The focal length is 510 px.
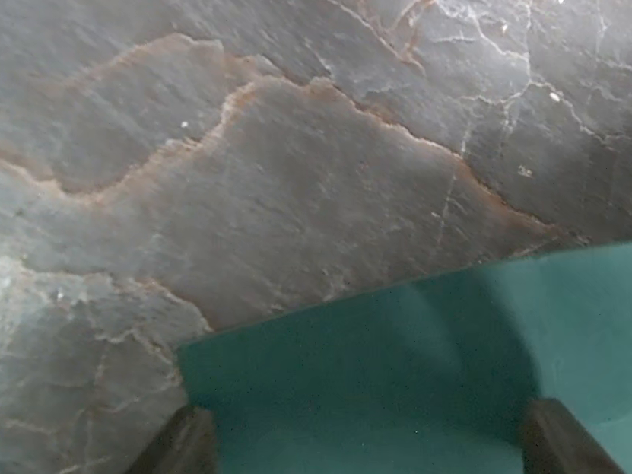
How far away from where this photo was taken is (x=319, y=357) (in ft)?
0.352

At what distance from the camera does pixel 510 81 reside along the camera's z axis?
11.2 cm

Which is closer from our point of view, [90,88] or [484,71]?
[90,88]

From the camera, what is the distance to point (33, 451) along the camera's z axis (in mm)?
100

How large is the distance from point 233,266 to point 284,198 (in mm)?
16

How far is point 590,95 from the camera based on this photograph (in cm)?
11.9

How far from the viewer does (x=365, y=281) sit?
4.38 inches

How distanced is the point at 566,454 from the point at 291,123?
0.071 metres

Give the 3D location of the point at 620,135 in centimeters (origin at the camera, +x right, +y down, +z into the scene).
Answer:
(8.0, -2.5, 12.4)

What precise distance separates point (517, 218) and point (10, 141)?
0.104 meters

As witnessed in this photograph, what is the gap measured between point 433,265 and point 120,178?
66 mm

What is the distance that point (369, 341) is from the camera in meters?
0.108

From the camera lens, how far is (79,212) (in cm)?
9.3

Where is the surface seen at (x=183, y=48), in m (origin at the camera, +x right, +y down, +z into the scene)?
(-0.024, -0.033, 0.092)

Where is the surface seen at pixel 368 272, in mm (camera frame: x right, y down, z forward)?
(12, 6, 111)

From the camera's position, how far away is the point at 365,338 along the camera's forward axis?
108mm

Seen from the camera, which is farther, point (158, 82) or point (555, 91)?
point (555, 91)

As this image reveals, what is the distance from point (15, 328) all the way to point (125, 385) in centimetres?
2.0

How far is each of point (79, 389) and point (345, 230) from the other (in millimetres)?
55

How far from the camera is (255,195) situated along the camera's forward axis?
101mm

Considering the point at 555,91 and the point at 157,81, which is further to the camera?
the point at 555,91
